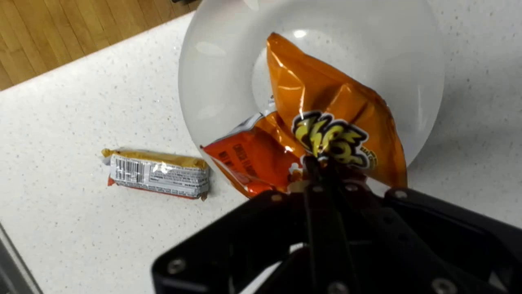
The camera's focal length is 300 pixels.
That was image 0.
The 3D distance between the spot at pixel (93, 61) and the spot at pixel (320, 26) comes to 24.4 centimetres.
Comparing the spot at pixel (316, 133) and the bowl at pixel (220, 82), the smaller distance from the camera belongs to the spot at pixel (316, 133).
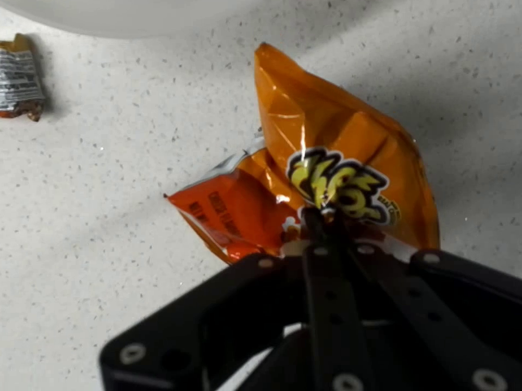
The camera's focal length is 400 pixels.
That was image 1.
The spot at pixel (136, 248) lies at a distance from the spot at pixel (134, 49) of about 13.3 centimetres.
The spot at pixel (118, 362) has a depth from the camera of 8.1 centimetres.
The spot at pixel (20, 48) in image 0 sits 121.6 centimetres from the camera.
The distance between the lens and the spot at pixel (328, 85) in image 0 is 14.4 centimetres.
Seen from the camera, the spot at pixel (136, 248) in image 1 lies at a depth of 27.7 centimetres.
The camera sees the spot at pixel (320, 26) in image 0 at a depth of 29.2 centimetres.
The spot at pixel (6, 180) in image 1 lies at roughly 26.2 centimetres from the camera.
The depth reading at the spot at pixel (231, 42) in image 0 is 27.5 centimetres.
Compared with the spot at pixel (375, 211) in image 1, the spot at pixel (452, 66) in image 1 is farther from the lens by 7.6 centimetres.
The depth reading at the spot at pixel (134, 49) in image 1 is 23.0 centimetres.
